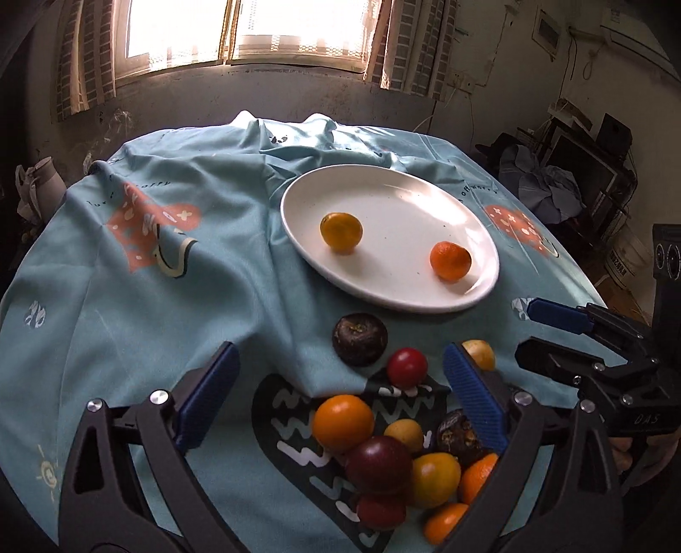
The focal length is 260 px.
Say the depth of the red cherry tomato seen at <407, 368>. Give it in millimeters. 171 millimeters
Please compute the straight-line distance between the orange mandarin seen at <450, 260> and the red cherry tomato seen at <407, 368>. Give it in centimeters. 12.2 centimeters
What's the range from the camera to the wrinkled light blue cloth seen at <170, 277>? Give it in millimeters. 204 millimeters
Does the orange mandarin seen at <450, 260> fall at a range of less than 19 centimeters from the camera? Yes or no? no
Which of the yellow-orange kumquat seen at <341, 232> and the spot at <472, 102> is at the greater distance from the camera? the spot at <472, 102>
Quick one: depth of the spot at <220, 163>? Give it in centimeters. 30.2 centimeters
